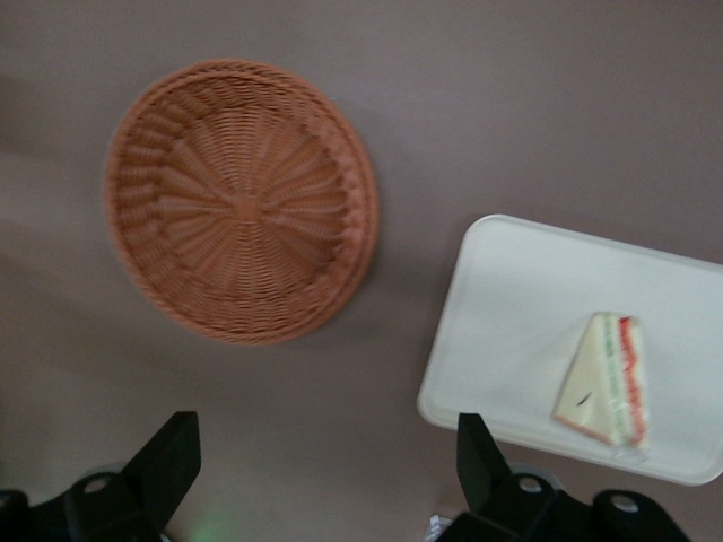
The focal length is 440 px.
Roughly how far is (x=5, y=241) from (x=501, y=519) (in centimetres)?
66.5

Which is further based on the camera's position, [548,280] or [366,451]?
[366,451]

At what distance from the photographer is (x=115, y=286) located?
54.5 cm

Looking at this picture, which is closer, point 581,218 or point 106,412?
point 581,218

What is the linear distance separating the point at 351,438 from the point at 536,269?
1.024 ft

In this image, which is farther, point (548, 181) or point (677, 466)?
point (677, 466)

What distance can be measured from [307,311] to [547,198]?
0.949 feet

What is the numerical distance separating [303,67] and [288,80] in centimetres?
6.5

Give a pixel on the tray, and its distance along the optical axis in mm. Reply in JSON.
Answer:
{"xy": [508, 293], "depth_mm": 502}

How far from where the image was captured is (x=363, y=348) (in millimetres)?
536

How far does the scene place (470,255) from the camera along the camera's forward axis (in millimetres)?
495

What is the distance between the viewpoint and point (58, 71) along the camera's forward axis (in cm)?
48.8

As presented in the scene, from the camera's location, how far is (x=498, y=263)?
0.495 metres

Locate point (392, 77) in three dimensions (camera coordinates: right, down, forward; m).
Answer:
(0.029, -0.210, 0.460)

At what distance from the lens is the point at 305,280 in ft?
1.659

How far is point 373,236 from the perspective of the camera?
1.462 feet

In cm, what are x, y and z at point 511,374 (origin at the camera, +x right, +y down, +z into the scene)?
(17.6, 11.7, 52.6)

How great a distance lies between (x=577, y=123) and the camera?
45.5 cm
